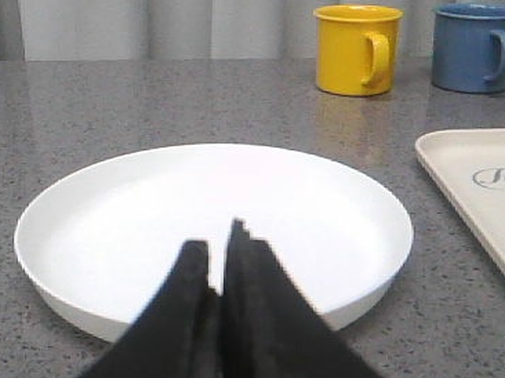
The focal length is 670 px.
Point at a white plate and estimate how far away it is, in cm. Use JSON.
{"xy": [105, 233], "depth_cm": 34.8}
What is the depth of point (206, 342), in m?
0.09
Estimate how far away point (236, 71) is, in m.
0.68
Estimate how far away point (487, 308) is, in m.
0.29
